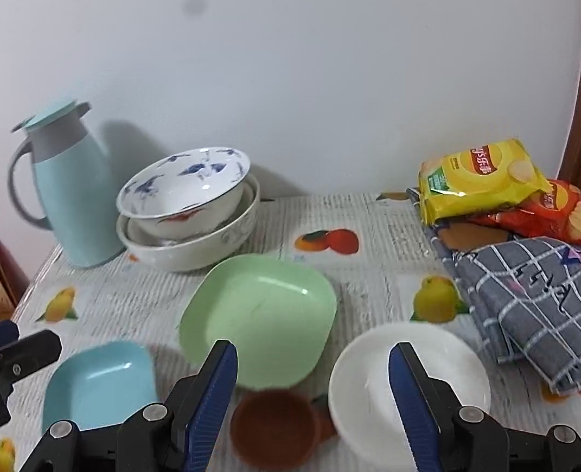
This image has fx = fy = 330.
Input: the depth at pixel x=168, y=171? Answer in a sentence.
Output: Relative to the camera, pixel x=168, y=171 sits at a depth of 47.4cm.
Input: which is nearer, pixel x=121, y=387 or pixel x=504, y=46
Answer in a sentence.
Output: When pixel x=121, y=387 and pixel x=504, y=46 are compared by distance to the camera, the closer is pixel x=121, y=387.
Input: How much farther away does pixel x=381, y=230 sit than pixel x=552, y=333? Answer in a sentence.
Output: Along the optical axis, pixel x=381, y=230 lies beyond pixel x=552, y=333 by 22.7cm.
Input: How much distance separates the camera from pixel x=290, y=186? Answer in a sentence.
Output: In this image, the depth of pixel x=290, y=186 is roughly 54.1cm.
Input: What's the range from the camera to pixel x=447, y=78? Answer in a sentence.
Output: The distance from the camera to pixel x=447, y=78 is 42.8cm.
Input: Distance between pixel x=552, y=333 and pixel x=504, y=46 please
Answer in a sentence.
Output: The real-world distance between pixel x=552, y=333 and pixel x=504, y=46 is approximately 43.1cm.
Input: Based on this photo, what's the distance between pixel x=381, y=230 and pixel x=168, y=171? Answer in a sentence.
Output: The distance separating pixel x=381, y=230 and pixel x=168, y=171 is roughly 32.2cm.
